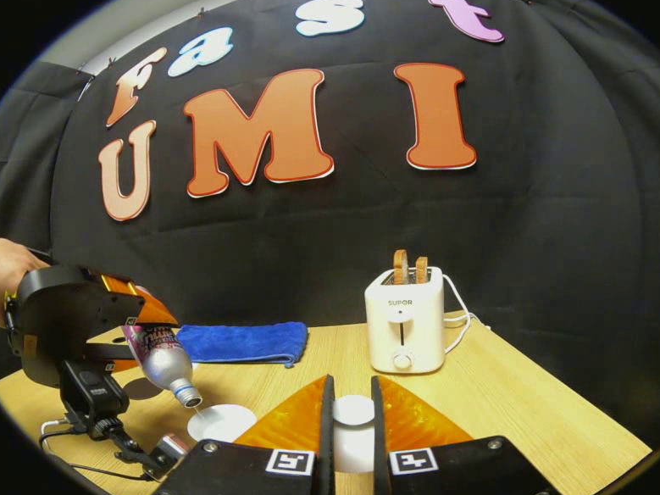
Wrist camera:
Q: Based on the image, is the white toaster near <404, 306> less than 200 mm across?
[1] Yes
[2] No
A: [1]
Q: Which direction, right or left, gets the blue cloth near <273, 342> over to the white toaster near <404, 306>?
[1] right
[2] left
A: [1]
